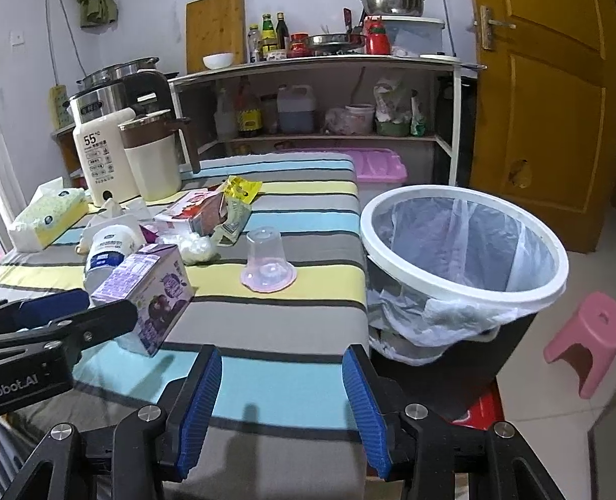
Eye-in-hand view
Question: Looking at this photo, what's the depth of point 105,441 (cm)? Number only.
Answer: 5.8

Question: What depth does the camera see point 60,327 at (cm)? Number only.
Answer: 9.8

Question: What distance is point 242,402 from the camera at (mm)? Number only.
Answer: 159

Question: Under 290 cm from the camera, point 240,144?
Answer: Yes.

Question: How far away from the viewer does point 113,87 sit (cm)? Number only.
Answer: 39.0

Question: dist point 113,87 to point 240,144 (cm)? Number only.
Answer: 103.6

